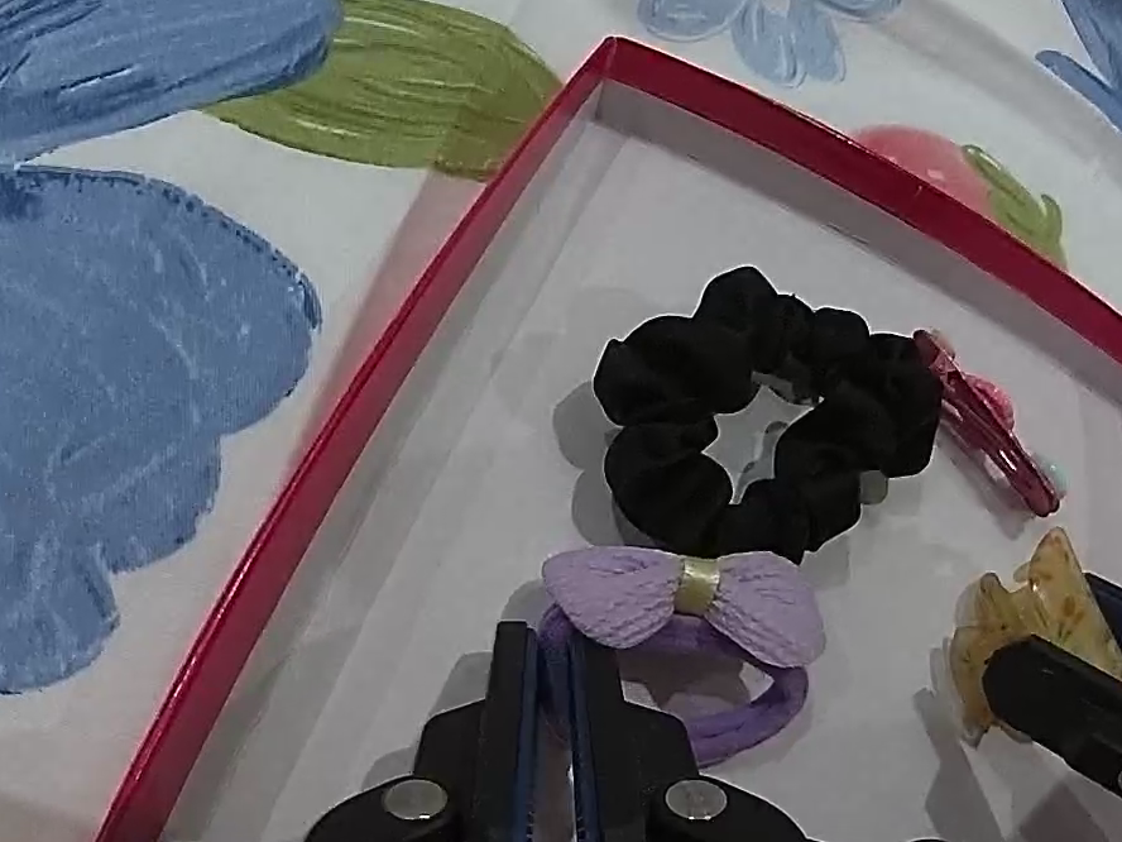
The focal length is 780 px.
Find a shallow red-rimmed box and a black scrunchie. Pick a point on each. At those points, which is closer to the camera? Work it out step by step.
Shallow red-rimmed box: pixel (624, 66), depth ≈ 19.6 cm
Black scrunchie: pixel (674, 374), depth ≈ 14.6 cm
Depths: 14.6 < 19.6
Closer: black scrunchie
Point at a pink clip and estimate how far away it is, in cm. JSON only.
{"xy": [976, 408], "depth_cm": 17.6}
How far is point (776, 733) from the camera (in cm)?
12.6
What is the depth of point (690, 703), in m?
0.129
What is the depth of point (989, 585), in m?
0.145
